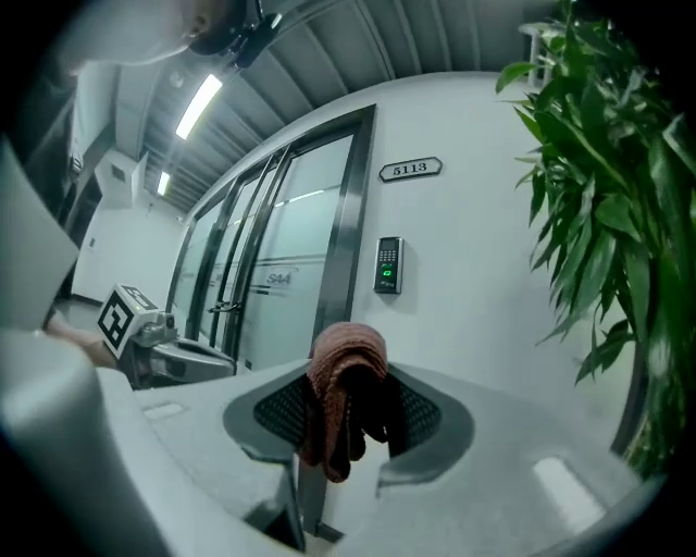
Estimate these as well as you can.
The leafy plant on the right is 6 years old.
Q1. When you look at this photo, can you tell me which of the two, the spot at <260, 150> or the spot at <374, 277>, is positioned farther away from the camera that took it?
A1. the spot at <260, 150>

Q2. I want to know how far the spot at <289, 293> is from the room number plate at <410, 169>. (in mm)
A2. 800 mm

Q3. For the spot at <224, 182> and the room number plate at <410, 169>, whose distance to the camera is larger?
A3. the spot at <224, 182>

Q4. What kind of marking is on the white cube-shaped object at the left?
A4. A black and white square marker pattern

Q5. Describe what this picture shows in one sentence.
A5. A gripper holds a reddish-brown knitted item in front of a white wall with frosted glass doors, a 5113 sign, a keypad device and a leafy green plant.

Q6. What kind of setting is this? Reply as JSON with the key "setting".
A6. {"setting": "indoor hallway"}

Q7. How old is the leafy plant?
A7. 6 years

